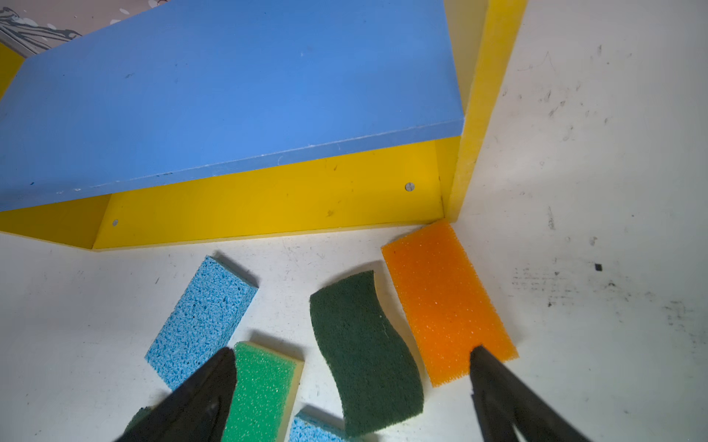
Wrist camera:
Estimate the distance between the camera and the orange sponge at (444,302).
20.8 centimeters
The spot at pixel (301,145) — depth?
14.3 centimeters
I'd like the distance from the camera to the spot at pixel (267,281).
28.1 centimeters
